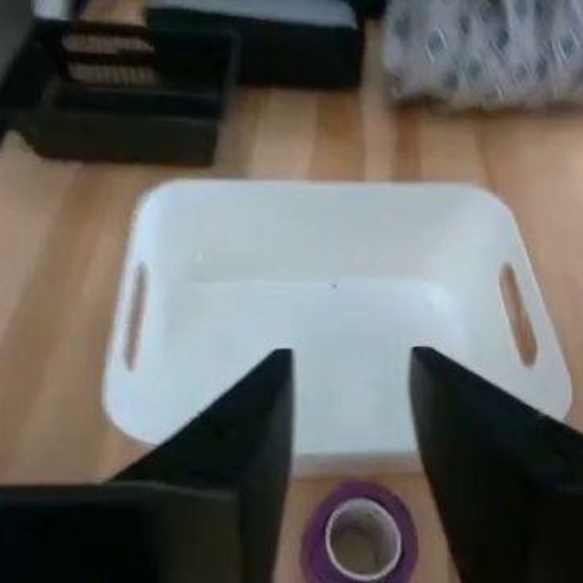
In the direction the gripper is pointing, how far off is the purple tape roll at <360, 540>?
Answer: 8.9 cm
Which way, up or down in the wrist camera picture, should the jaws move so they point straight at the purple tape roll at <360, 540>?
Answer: down
